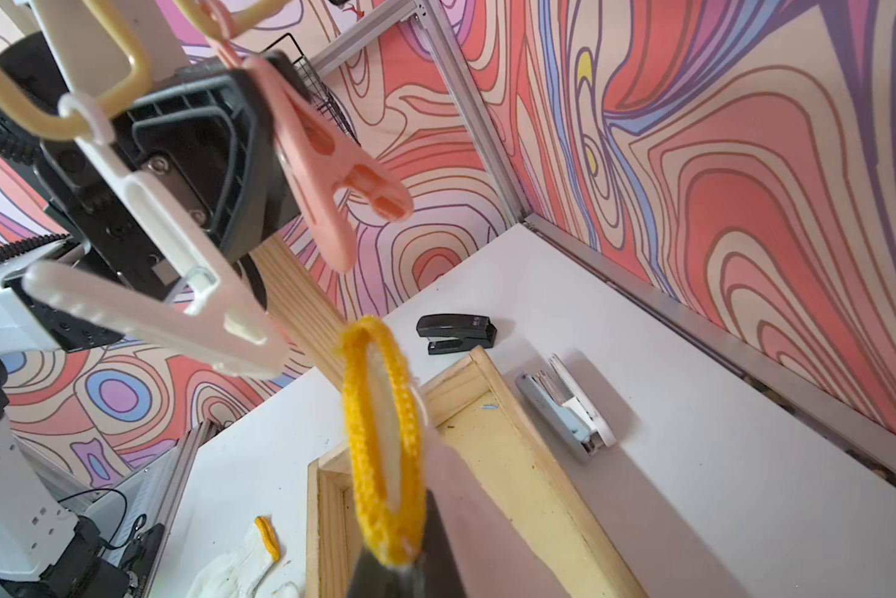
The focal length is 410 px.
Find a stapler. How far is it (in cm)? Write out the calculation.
Location: (558, 397)
Edges: (536, 371), (597, 451)
Size in the image = √((597 - 536)² + (451 - 371)²) = 101 px
True size ≈ 8.9 cm
Depth = focal length × true size / size in the image = 410 × 8.9 / 101 = 36.1 cm
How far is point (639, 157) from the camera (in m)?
0.390
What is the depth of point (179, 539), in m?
0.599
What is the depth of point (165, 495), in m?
0.703
